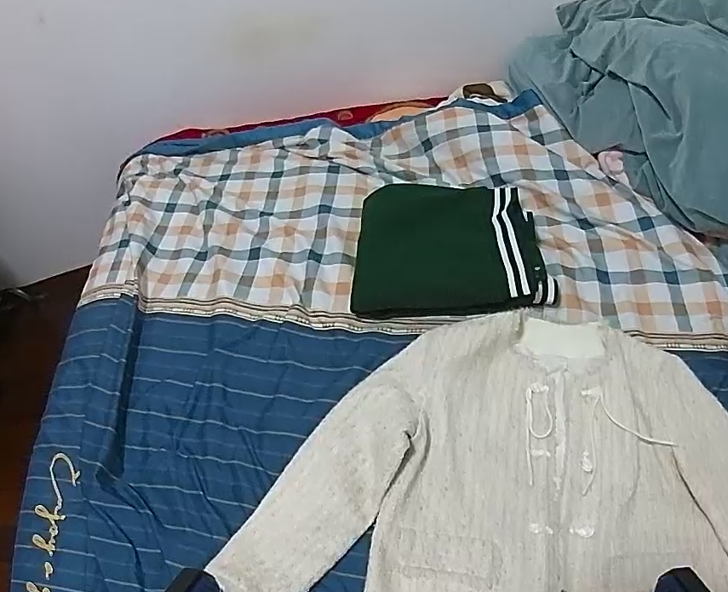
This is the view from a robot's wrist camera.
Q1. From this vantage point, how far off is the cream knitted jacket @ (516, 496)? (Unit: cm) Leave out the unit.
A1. 68.0

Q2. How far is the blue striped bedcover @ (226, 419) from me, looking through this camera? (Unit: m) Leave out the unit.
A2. 0.847

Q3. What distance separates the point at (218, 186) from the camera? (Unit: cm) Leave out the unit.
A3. 127.3

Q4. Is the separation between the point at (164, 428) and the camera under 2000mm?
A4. Yes

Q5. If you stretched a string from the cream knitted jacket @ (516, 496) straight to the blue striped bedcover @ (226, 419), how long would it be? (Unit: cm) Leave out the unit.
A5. 48.9

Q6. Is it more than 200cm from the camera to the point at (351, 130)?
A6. No

